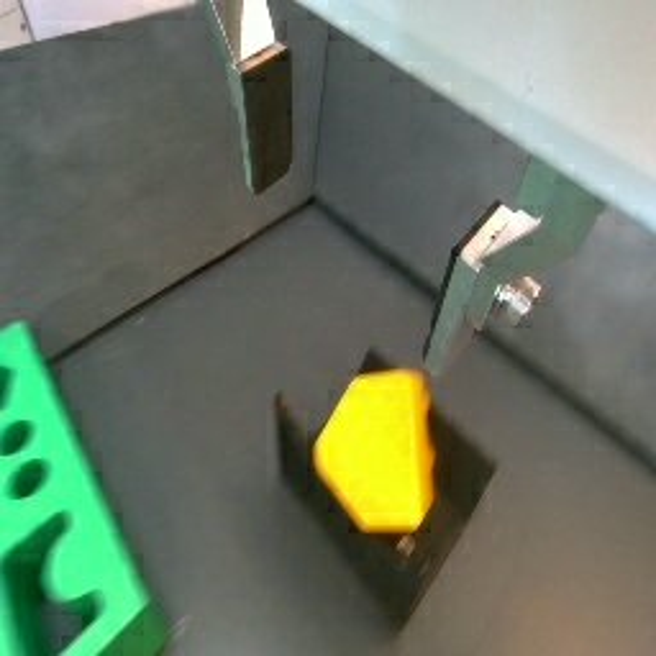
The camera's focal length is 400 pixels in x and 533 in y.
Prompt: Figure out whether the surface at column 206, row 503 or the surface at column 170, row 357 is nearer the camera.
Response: surface at column 206, row 503

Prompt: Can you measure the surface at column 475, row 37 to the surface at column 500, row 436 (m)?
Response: 0.318

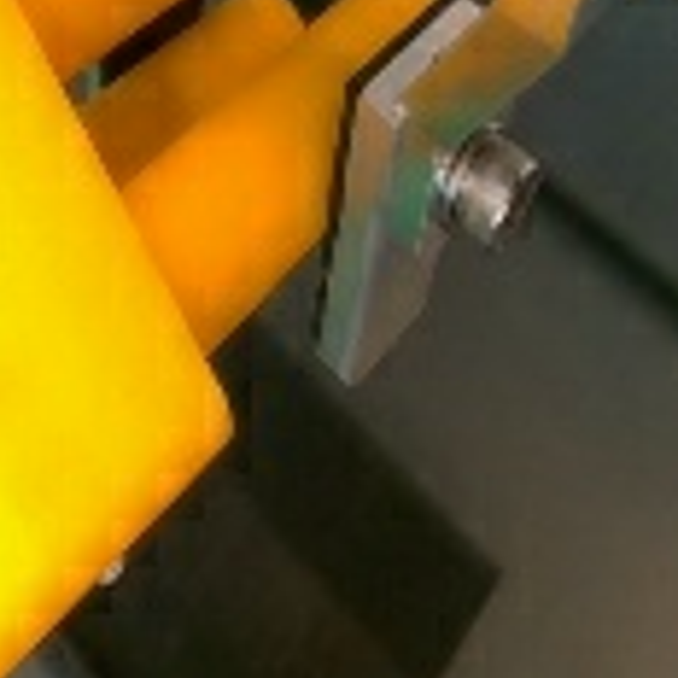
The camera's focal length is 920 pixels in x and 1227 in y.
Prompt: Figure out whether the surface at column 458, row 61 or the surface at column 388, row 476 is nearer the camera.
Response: surface at column 458, row 61

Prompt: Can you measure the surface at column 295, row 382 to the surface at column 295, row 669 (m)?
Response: 0.069

